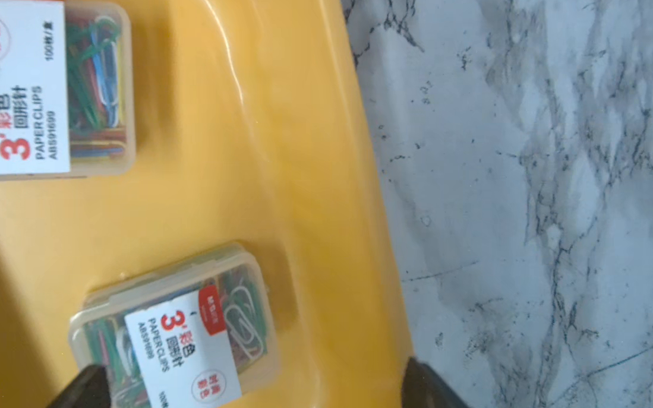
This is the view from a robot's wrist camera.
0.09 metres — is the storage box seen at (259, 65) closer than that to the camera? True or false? False
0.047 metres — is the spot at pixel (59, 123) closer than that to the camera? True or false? False
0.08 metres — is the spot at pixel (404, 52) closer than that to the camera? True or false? False
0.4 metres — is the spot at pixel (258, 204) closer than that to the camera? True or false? True
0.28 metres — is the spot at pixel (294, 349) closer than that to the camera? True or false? True
